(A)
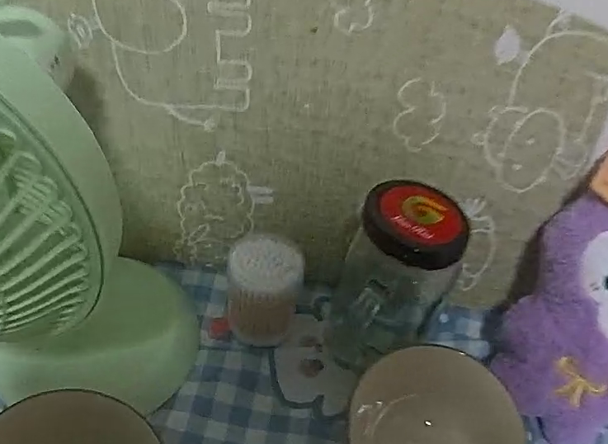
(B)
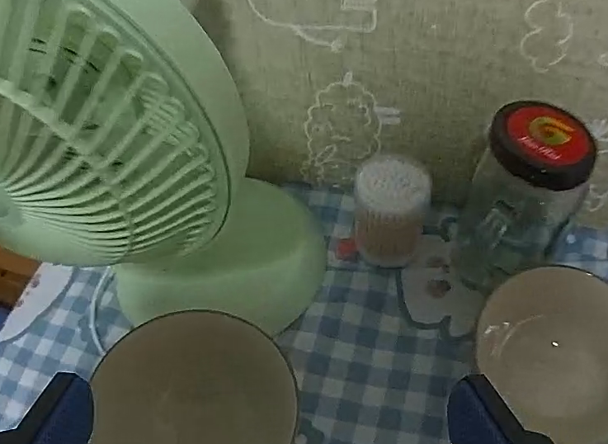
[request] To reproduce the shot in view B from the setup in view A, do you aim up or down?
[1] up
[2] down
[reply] 2
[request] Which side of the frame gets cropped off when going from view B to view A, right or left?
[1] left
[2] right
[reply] 1
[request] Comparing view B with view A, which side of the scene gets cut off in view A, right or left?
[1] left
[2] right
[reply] 1
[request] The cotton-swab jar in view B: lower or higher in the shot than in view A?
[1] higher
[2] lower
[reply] 1
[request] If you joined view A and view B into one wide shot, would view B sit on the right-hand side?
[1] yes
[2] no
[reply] 2
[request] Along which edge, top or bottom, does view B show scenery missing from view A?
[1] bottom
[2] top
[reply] 1
